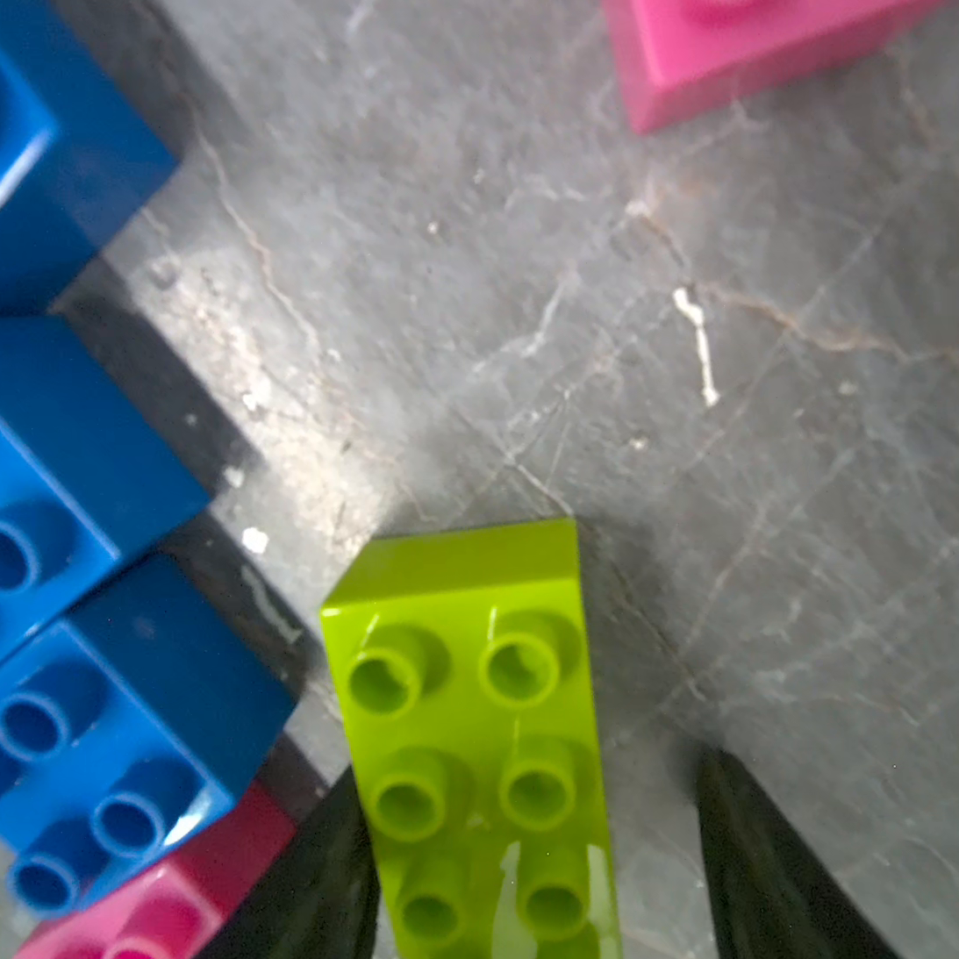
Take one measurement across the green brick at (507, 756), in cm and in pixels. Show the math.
Physical span ≈ 3.1 cm
Opposite edges: (355, 773), (598, 746)
Span in pixels = √((598 - 355)² + (773 - 746)²) = 244 px
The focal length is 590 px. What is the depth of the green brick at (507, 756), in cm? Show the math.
Distance from the camera = focal length · physical span / span in pixels = 590 · 3.1 / 244 = 7.5 cm
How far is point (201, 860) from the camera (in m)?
0.085
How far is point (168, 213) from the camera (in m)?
0.078
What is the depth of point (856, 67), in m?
0.072
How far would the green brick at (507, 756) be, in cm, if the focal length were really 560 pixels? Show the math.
Distance from the camera = focal length · physical span / span in pixels = 560 · 3.1 / 244 = 7.1 cm
